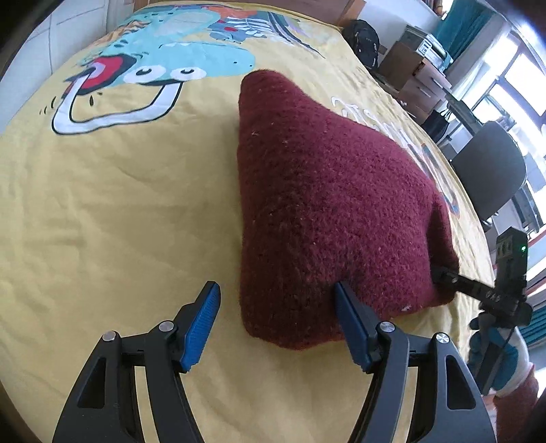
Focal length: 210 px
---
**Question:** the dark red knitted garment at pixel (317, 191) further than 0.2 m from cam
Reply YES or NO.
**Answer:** NO.

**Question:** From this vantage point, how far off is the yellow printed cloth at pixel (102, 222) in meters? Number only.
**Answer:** 0.141

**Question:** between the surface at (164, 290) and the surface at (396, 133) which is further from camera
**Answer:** surface at (396, 133)

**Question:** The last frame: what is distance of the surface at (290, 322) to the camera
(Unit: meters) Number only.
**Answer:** 0.110

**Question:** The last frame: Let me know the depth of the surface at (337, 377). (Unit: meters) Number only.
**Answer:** 0.148

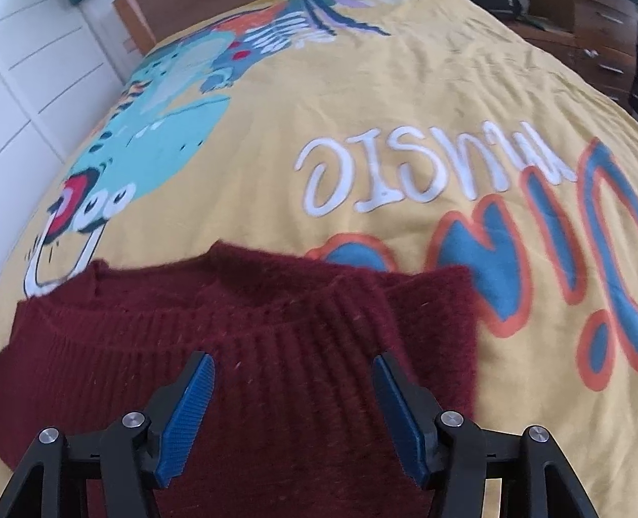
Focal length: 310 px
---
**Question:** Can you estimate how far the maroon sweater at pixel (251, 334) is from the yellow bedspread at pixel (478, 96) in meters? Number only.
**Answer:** 0.387

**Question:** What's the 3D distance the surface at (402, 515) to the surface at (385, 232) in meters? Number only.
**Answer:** 0.183

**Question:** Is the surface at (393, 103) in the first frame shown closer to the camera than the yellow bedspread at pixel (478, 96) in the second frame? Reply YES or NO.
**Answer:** NO.

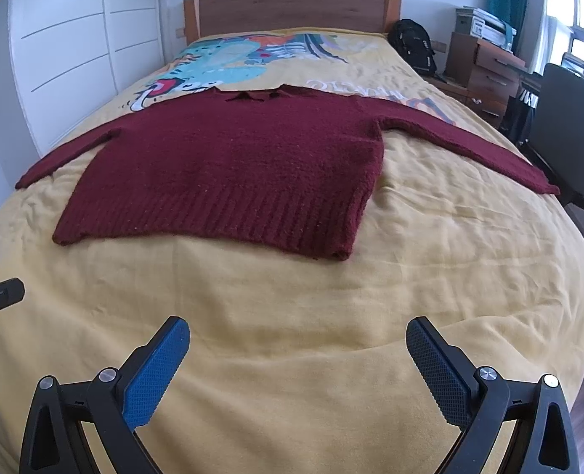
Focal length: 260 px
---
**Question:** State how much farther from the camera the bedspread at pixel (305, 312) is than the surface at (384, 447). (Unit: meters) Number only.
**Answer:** 0.086

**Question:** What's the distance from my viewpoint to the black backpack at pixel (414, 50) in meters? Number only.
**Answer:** 1.248

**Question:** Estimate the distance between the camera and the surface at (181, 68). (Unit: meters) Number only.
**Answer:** 0.938

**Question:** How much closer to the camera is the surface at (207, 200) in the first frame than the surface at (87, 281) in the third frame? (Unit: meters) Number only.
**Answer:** 0.036

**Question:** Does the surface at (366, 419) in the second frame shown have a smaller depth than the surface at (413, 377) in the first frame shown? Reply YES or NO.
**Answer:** YES.

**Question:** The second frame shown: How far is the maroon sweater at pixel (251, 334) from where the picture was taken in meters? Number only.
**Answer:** 0.182

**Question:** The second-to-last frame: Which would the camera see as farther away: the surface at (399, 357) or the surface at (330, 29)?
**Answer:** surface at (330, 29)

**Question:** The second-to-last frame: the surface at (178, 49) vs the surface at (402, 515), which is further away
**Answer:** surface at (178, 49)

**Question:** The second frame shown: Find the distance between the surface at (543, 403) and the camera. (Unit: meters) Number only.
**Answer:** 0.128

